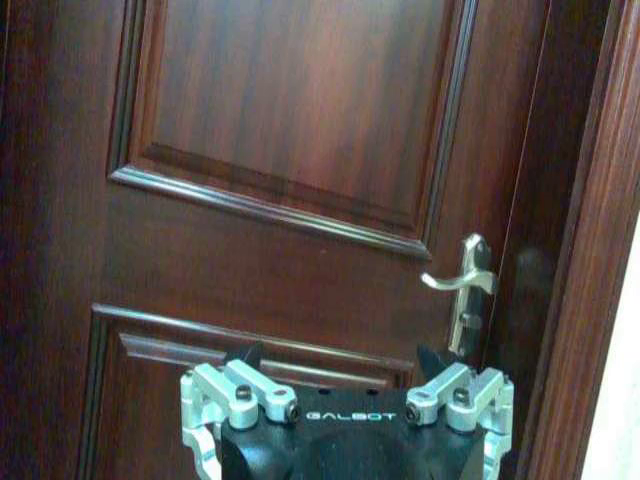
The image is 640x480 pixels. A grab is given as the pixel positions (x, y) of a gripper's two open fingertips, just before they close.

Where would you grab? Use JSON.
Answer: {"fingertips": [[447, 293], [450, 263]]}

